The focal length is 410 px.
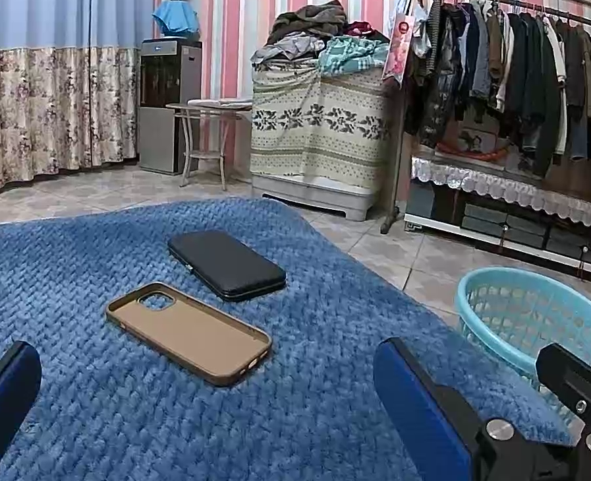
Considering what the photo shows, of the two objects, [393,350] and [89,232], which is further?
[89,232]

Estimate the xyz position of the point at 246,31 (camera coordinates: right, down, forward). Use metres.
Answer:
(-0.301, -1.522, 2.690)

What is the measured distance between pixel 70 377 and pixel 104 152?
2978 mm

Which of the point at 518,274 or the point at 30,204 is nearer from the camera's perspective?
the point at 518,274

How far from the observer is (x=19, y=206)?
196.3 centimetres

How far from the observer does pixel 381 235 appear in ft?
7.04

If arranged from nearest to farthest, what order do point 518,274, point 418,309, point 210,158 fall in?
1. point 418,309
2. point 518,274
3. point 210,158

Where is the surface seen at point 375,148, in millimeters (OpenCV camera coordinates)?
(456, -498, 2189)

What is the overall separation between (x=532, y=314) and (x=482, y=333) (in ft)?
0.75

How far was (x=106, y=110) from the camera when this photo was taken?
8.966 ft

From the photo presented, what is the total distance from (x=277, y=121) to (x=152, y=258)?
1.97m

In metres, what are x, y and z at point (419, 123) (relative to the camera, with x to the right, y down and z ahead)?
(0.719, -0.640, 2.160)

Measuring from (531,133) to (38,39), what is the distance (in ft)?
9.77

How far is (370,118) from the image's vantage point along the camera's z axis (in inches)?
82.85

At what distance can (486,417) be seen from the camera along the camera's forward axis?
0.932 feet

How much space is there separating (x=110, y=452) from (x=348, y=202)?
216.0cm

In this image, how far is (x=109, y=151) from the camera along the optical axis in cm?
286.4

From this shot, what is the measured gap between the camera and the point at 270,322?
38.5 centimetres

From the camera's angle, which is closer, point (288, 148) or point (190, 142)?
point (288, 148)

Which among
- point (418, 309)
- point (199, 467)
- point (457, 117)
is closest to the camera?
point (199, 467)

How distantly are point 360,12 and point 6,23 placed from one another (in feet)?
7.49

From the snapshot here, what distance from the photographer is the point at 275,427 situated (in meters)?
0.26

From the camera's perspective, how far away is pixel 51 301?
1.159 feet
